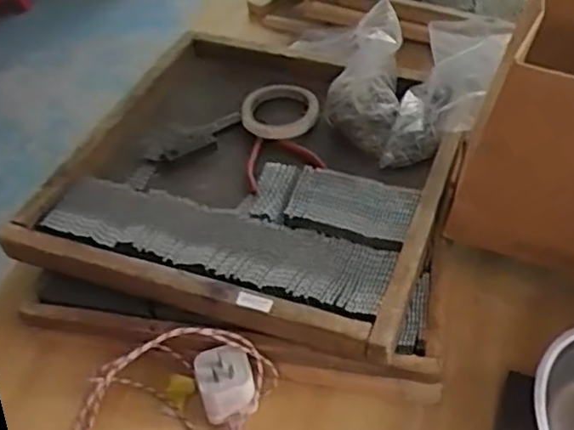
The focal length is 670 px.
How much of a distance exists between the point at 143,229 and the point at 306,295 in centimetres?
19.0

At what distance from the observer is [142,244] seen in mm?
677

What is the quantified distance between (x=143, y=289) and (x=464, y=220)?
0.31 meters

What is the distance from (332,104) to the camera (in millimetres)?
780

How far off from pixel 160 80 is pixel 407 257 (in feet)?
1.34

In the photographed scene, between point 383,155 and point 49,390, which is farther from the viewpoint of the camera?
point 383,155

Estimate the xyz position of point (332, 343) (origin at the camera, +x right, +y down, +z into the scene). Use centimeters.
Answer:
(3.9, 11.3, 58.8)

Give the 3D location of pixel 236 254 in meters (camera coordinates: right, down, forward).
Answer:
(-0.048, 0.038, 0.654)

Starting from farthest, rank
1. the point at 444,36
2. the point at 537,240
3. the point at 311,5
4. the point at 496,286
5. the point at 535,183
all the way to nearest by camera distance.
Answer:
the point at 311,5
the point at 444,36
the point at 496,286
the point at 537,240
the point at 535,183

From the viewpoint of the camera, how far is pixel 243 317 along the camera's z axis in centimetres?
60.6

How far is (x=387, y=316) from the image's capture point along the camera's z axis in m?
0.58

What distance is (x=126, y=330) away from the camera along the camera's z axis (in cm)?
63.4

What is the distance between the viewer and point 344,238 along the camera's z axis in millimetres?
659

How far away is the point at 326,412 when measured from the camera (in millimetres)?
616

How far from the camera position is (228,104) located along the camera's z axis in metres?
0.84

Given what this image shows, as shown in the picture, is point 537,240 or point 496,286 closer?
point 537,240

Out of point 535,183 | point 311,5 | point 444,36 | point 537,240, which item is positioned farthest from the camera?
point 311,5

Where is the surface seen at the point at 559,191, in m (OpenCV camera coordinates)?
(0.224, -0.019, 0.542)

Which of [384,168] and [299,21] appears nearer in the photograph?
[384,168]

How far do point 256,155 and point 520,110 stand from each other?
35.7 cm

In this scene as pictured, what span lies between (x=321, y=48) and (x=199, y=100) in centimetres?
21.4

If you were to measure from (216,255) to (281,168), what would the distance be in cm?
14.4

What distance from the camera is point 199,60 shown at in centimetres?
89.5
